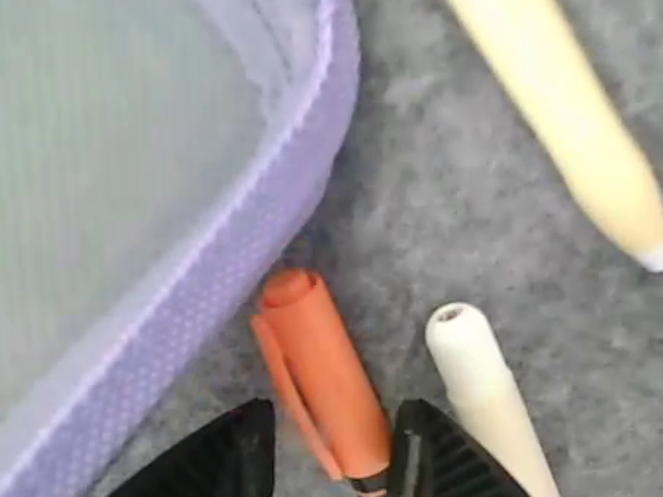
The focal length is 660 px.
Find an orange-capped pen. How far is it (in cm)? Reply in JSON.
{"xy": [319, 375], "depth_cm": 12.0}
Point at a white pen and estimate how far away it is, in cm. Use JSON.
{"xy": [494, 402], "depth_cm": 12.1}
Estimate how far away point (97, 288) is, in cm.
11.8
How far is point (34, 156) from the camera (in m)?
0.108
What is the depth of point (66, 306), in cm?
12.0
